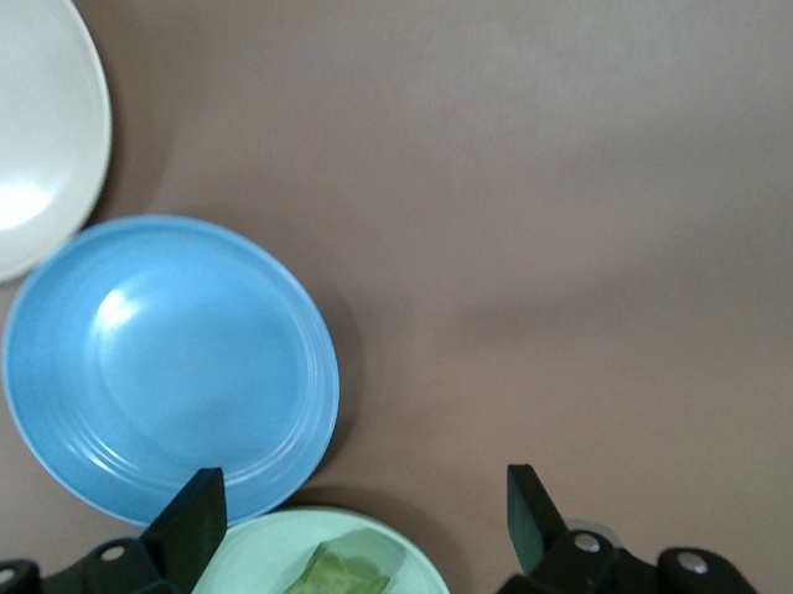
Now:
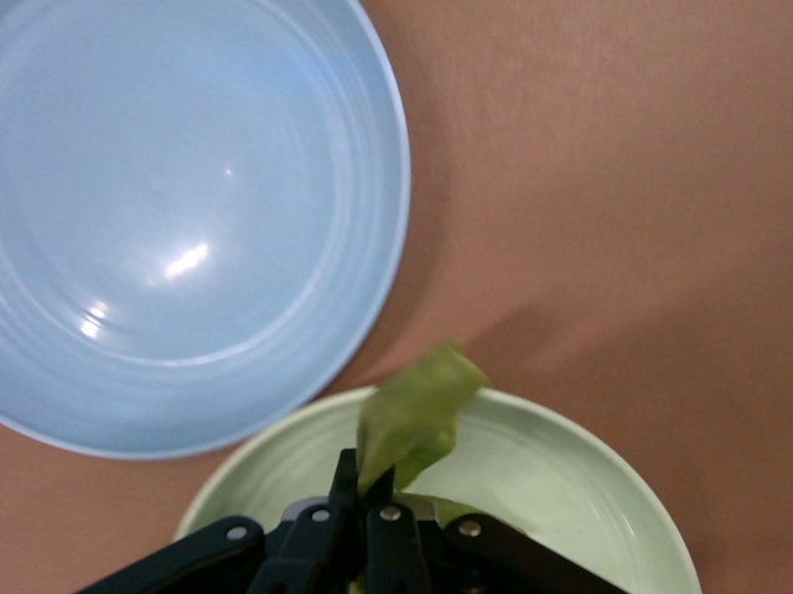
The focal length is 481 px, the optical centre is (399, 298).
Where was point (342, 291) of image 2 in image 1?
[290, 453]
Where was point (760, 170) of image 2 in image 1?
[530, 417]
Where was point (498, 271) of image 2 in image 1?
[381, 447]
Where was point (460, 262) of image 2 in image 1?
[360, 440]
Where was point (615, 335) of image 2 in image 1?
[440, 488]
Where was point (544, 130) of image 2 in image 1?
[418, 378]
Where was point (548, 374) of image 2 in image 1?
[401, 502]
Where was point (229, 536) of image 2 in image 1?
on the gripper
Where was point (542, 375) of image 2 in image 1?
[397, 503]
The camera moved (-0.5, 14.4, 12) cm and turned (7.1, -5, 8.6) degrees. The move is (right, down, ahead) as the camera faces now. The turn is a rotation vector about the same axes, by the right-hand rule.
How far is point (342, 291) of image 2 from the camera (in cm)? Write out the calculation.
In image 1: (290, 453)
Lens distortion: small
Without the rotation = (290, 453) rotated by (-7.1, 5, -8.6) degrees = (359, 531)
Disparity in y = 531 - 291 = 240 px
Pixels from centre = 531 - 298 = 233 px
Depth = (focal length * move down - pixels from centre * move ahead) / disparity = (481 * 14.4 - 233 * 12) / 240 = (6926.4 - 2796) / 240 = 4130.4 / 240 = 17.2 cm
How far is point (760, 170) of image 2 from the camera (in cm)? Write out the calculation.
In image 1: (530, 417)
Lens distortion: small
Without the rotation = (530, 417) rotated by (-7.1, 5, -8.6) degrees = (604, 461)
Disparity in y = 461 - 170 = 291 px
Pixels from centre = 461 - 298 = 163 px
Depth = (focal length * move down - pixels from centre * move ahead) / disparity = (481 * 14.4 - 163 * 12) / 291 = (6926.4 - 1956) / 291 = 4970.4 / 291 = 17.1 cm
